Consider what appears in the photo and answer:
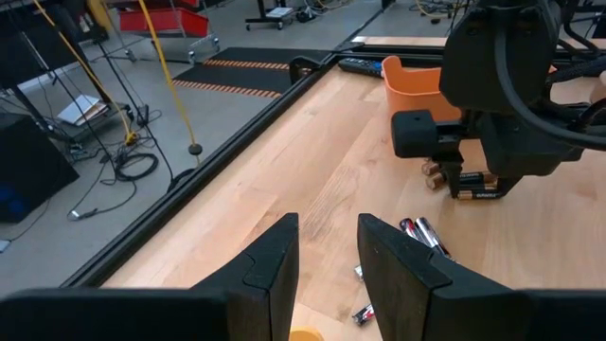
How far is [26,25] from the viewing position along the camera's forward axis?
2.345 metres

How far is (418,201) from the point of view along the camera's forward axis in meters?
0.351

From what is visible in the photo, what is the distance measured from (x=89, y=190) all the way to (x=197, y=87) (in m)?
1.481

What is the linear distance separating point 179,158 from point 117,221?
0.579 m

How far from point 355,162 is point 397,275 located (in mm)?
354

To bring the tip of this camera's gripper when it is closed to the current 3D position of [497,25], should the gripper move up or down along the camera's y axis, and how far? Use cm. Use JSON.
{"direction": "up", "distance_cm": 10.1}

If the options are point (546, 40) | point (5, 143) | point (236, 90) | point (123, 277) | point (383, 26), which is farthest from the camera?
point (383, 26)

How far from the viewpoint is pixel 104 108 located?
2641 millimetres

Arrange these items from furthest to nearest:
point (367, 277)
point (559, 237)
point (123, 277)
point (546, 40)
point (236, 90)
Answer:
point (236, 90), point (123, 277), point (559, 237), point (546, 40), point (367, 277)

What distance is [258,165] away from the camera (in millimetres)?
452

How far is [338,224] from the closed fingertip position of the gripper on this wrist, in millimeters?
237

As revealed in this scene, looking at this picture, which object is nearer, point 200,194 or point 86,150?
point 200,194

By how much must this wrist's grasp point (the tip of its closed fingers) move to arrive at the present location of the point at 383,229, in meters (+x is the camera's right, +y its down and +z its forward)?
(0.013, -0.003, -0.020)

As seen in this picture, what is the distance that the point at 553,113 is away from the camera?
22.4 centimetres

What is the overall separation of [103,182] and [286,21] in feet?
11.416

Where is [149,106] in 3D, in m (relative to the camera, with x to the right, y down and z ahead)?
(-1.477, -0.638, 2.881)

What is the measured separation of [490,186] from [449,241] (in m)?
0.092

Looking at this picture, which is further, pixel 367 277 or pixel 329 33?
pixel 329 33

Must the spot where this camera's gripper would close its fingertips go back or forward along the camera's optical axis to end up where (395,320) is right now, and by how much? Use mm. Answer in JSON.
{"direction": "back", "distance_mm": 35}

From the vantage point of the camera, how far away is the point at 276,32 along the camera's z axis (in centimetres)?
408.0

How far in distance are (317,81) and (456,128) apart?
395mm

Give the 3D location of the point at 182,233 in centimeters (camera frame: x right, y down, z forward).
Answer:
(-14.8, 7.1, 36.8)

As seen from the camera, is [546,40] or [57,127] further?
[57,127]

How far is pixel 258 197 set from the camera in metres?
0.397

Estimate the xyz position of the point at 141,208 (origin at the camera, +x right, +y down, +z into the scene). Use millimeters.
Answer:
(-937, 198, 1743)

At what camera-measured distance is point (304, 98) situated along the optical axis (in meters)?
0.597

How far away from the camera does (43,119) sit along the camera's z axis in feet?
7.518
